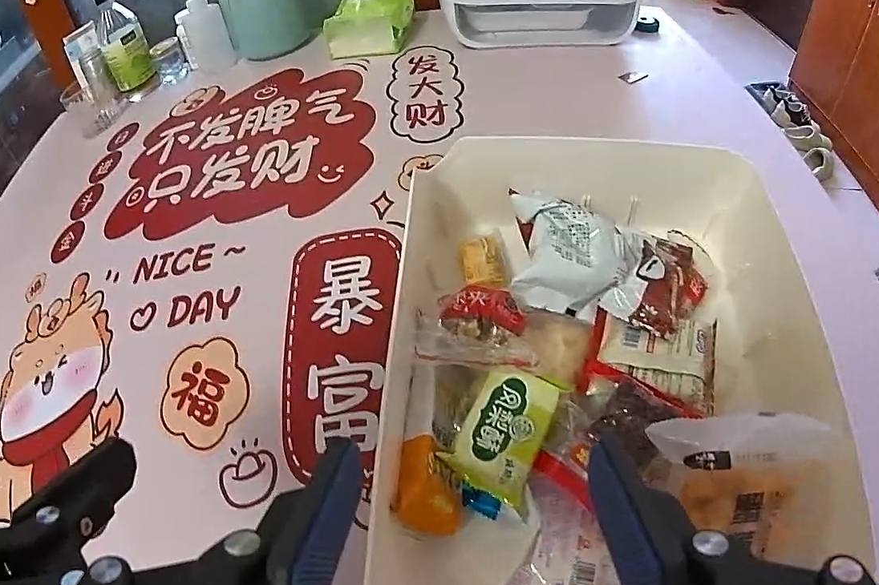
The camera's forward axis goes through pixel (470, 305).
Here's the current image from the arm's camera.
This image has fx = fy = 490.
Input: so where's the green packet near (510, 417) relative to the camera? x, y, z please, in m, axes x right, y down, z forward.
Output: (0.018, 0.049, 0.241)
